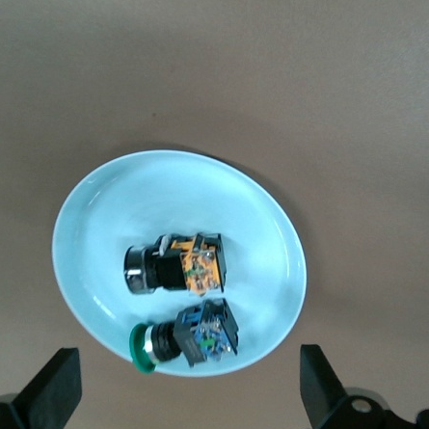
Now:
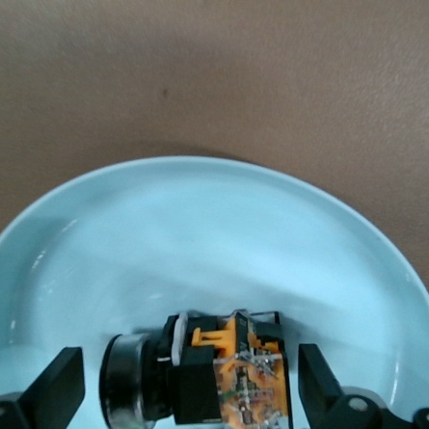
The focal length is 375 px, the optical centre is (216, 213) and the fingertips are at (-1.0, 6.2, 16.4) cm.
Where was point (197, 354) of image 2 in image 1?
[173, 251]
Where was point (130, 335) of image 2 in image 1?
[138, 245]
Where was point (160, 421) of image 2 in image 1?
[157, 289]
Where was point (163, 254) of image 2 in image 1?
[156, 201]
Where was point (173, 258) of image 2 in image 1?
[162, 203]
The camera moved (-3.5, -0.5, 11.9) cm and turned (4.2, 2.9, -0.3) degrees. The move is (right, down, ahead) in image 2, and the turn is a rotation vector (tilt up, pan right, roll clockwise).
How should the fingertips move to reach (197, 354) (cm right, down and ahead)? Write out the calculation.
In image 1: (173, 251)
Lens distortion: small
With the camera's turn undone = (173, 251) rotated by (-4.2, -2.9, 0.3) degrees = (153, 279)
Disparity in y = 279 − 354 = -75 px
Pixels from centre = 279 − 213 = 66 px
Depth = (focal length × move down − pixels from centre × move ahead) / disparity = (375 × (-0.5) − 66 × 11.9) / (-75) = (-187.5 − 785.4) / (-75) = -972.9 / (-75) = 13.0 cm
Right of the camera = (x − centre x) × depth / focal length = (197 − 216) × 13.0 / 375 = -0.7 cm
Down from the camera = (y − centre y) × depth / focal length = (354 − 213) × 13.0 / 375 = 4.9 cm
Offset = (right, down, depth) − fingertips = (-0.7, 4.9, 13.0) − (-1.0, 6.2, 16.4) = (0.3, -1.3, -3.4) cm
Between the fingers? maybe
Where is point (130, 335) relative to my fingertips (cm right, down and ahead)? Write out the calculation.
In image 1: (138, 245)
Lens distortion: small
With the camera's turn undone = (138, 245) rotated by (-4.2, -2.9, 0.3) degrees = (117, 273)
Disparity in y = 273 − 335 = -62 px
Pixels from centre = 273 − 213 = 60 px
Depth = (focal length × move down − pixels from centre × move ahead) / disparity = (375 × (-0.5) − 60 × 11.9) / (-62) = (-187.5 − 714) / (-62) = -901.5 / (-62) = 14.5 cm
Right of the camera = (x − centre x) × depth / focal length = (130 − 216) × 14.5 / 375 = -3.3 cm
Down from the camera = (y − centre y) × depth / focal length = (335 − 213) × 14.5 / 375 = 4.7 cm
Offset = (right, down, depth) − fingertips = (-3.3, 4.7, 14.5) − (-1.0, 6.2, 16.4) = (-2.3, -1.5, -1.9) cm
Between the fingers? maybe
